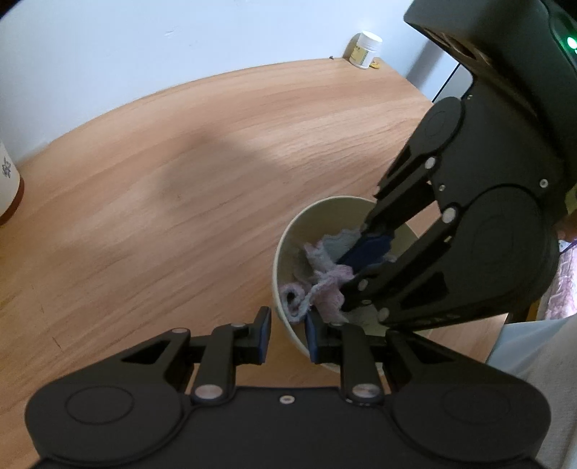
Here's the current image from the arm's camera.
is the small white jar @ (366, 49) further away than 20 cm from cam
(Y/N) Y.
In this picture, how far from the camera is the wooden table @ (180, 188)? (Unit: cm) 23.0 cm.
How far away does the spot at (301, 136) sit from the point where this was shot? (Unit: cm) 29.3 cm.
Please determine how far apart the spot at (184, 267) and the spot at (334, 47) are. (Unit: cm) 44.0 cm.
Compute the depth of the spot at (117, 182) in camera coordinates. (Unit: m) 0.215 m.
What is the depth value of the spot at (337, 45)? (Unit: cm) 37.6 cm.
